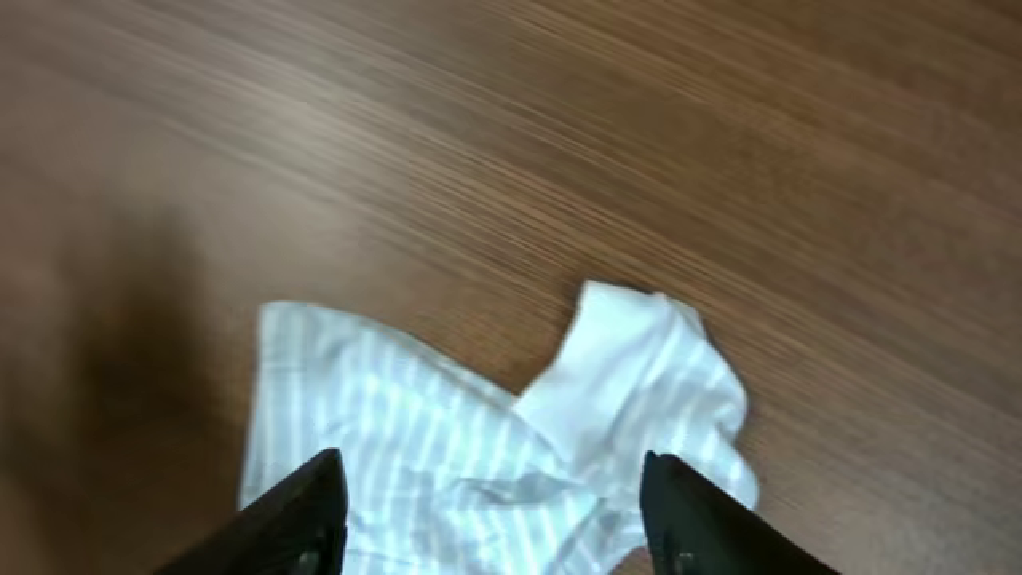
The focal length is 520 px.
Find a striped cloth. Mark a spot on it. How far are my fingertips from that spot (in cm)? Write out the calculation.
Where the fingertips would meet: pixel (505, 475), depth ≈ 9.5 cm
Striped cloth: pixel (495, 473), depth ≈ 21.0 cm
Forward = object depth - fingertip depth = 21.0 - 9.5 = 11.5 cm
Right of the fingertips ≈ -0.4 cm
Down from the fingertips ≈ 4.2 cm
Distance = √(forward² + right² + down²) = √(11.5² + (-0.4)² + 4.2²) = 12.2 cm
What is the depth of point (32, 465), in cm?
23.4
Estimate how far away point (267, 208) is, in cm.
22.6
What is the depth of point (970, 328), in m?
0.19
